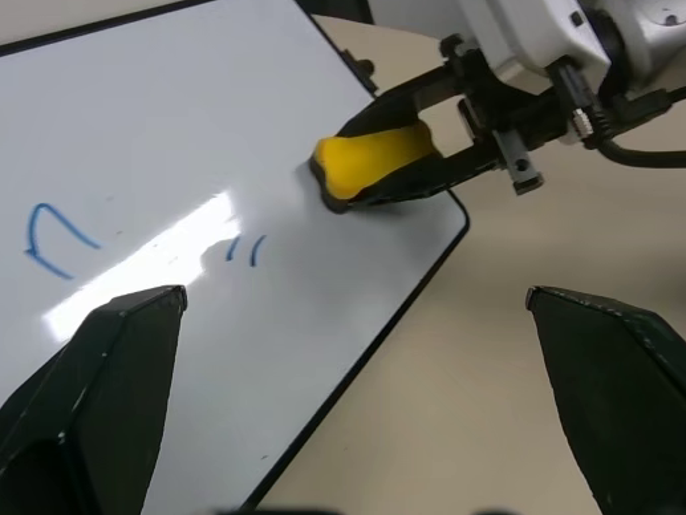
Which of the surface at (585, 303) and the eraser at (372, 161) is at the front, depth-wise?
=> The surface at (585, 303), it seems.
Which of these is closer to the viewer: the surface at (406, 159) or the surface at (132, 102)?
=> Going with the surface at (132, 102).
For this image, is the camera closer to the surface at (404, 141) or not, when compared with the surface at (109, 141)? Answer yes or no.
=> No.
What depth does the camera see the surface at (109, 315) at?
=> Close to 75 millimeters.
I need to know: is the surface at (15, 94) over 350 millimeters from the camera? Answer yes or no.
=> No.
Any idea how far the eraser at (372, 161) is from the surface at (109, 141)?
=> approx 124 millimeters
